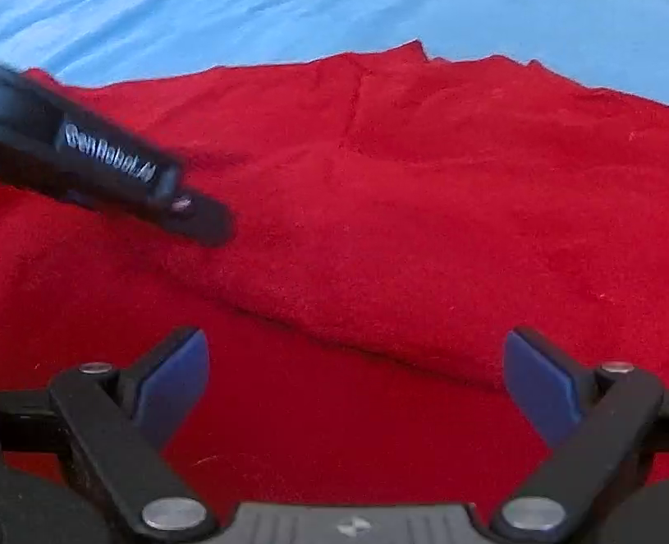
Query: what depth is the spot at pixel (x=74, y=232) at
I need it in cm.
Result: 25.7 centimetres.
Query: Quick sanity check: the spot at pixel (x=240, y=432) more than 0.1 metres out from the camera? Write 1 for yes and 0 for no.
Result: 1
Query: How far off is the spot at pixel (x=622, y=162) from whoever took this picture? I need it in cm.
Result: 25.9 centimetres.
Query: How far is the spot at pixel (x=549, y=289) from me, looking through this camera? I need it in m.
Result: 0.201 metres.
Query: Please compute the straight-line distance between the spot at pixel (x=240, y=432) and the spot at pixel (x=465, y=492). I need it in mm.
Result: 67 millimetres.
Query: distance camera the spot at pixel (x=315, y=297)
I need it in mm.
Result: 207 millimetres.
